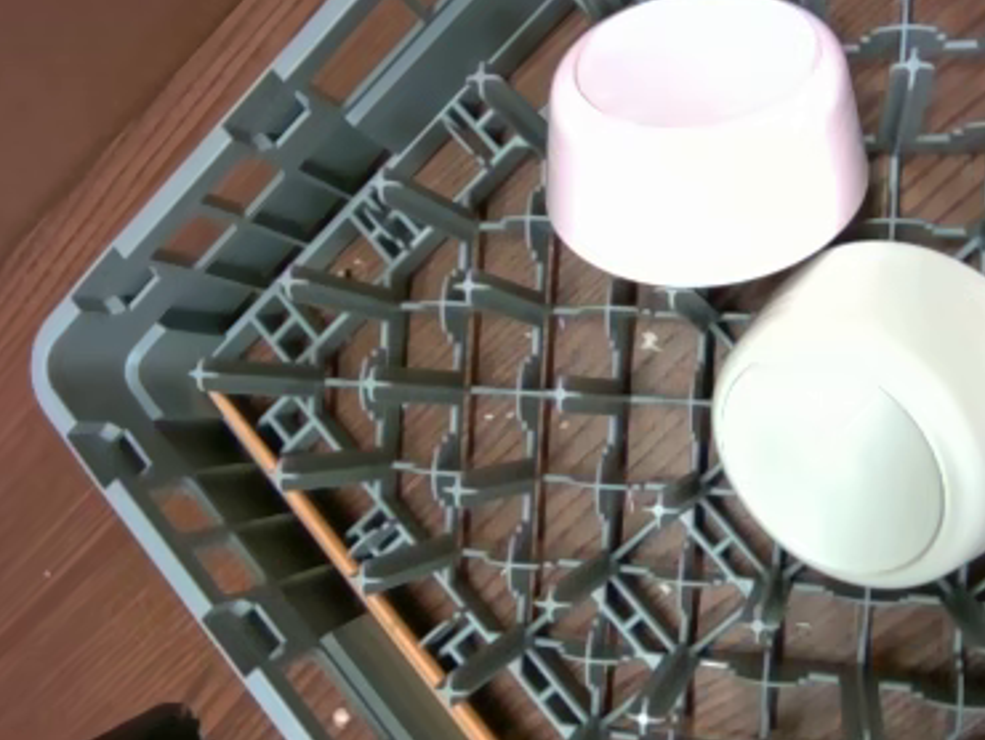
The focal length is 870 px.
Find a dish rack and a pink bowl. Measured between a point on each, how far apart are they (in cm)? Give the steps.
Dish rack: pixel (618, 722), depth ≈ 38.9 cm
Pink bowl: pixel (709, 150), depth ≈ 26.4 cm
Difference in the image plane ≈ 21.8 cm
Depth difference = 38.9 − 26.4 = 12.5 cm
Total distance = √(difference in the image plane² + depth difference²) = √(21.8² + 12.5²) = 25.1 cm
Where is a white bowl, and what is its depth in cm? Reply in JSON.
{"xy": [893, 400], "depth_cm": 24.8}
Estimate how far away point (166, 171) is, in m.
0.451
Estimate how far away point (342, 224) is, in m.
0.408
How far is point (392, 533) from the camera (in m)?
0.411
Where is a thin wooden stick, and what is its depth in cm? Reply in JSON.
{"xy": [307, 509], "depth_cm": 40.5}
